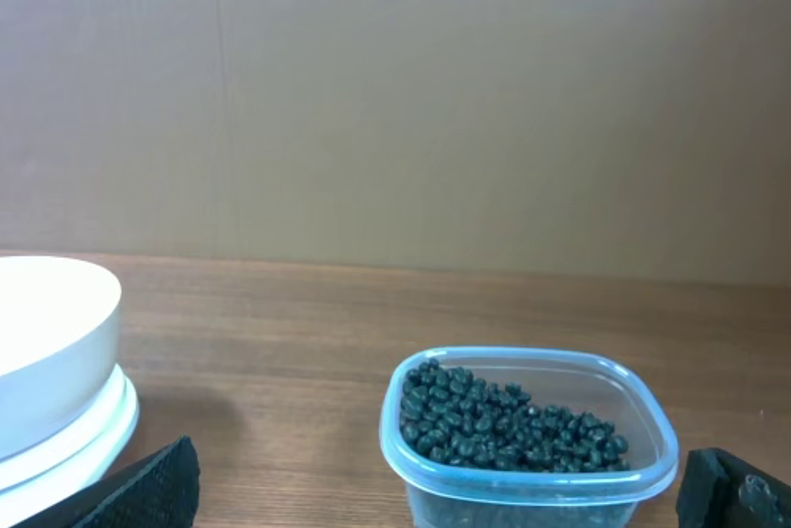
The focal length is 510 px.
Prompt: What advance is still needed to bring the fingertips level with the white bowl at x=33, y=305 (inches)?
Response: 10

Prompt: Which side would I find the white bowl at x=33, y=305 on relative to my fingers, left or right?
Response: left

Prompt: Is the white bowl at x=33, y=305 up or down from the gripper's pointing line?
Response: down

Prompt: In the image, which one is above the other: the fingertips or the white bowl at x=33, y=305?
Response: the white bowl at x=33, y=305

